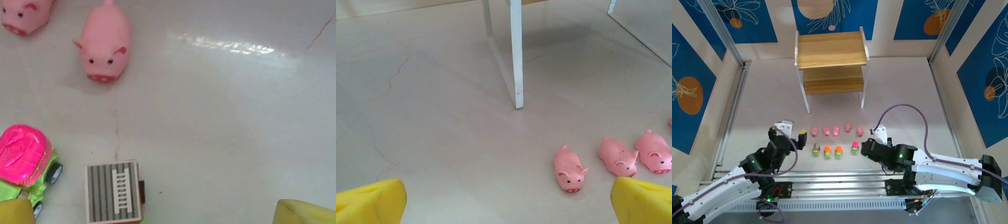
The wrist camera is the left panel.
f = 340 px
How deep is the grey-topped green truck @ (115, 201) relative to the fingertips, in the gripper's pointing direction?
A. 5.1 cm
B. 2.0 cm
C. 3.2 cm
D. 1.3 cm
A. 5.1 cm
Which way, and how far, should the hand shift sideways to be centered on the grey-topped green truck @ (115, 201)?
Left: 1.8 cm.
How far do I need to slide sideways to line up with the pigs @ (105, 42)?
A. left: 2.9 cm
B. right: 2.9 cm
A. left: 2.9 cm
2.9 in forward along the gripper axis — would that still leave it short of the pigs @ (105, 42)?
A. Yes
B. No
A. Yes
